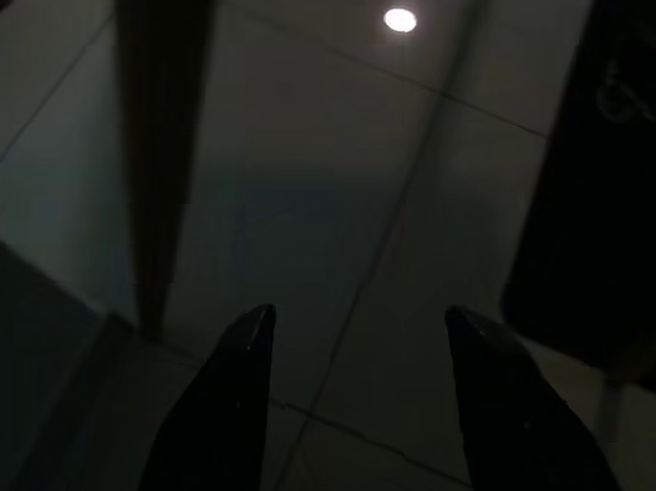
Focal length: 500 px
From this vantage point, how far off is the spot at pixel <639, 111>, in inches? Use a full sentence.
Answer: The spot at pixel <639, 111> is at a depth of 37.5 inches.
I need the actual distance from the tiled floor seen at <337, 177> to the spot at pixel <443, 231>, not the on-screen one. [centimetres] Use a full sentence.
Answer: The direct distance between the tiled floor seen at <337, 177> and the spot at pixel <443, 231> works out to 20.0 centimetres.
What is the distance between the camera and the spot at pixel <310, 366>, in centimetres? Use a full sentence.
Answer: Relative to the camera, the spot at pixel <310, 366> sits at a depth of 73.1 centimetres.
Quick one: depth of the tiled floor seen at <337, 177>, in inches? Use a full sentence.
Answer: The depth of the tiled floor seen at <337, 177> is 33.6 inches.
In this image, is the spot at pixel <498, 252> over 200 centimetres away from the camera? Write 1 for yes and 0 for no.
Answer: 0
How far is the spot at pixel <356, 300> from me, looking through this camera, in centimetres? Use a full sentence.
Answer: From the viewpoint of this photo, the spot at pixel <356, 300> is 78.1 centimetres away.
